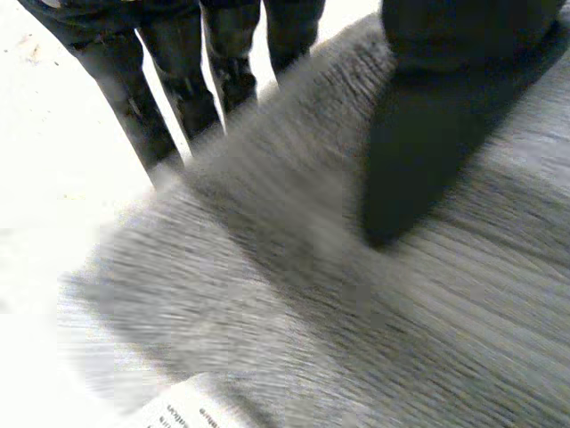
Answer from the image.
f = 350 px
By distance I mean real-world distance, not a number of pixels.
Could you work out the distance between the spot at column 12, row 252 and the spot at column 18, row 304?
about 76 millimetres

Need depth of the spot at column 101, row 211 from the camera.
about 512 millimetres

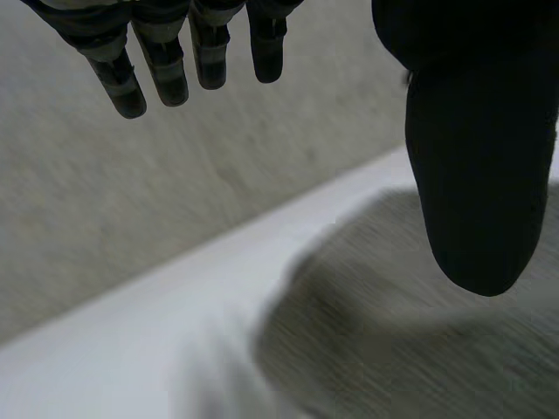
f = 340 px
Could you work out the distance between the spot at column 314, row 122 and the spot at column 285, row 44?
about 166 millimetres

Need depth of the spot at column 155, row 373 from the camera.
about 295 millimetres

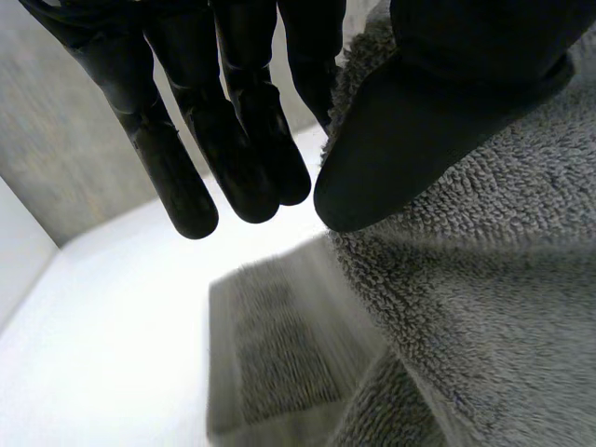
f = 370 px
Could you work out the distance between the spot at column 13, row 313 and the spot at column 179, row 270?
about 259 millimetres

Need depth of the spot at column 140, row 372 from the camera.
about 271 millimetres

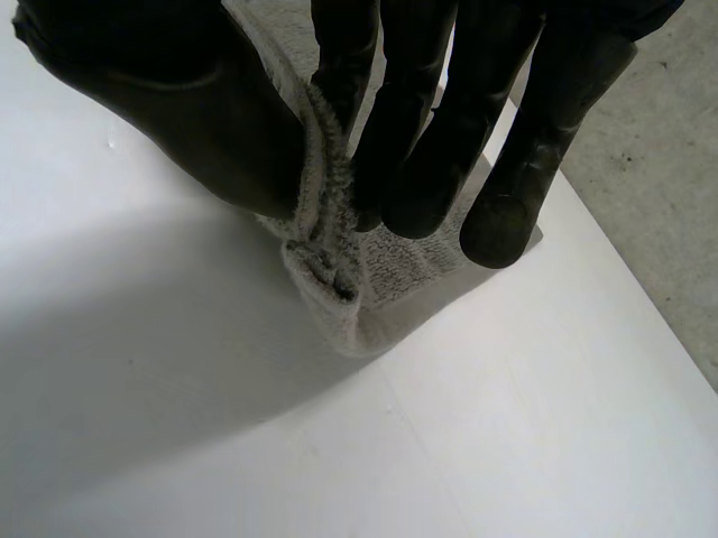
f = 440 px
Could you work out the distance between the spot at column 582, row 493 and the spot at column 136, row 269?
about 267 millimetres

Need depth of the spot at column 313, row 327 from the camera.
about 189 millimetres

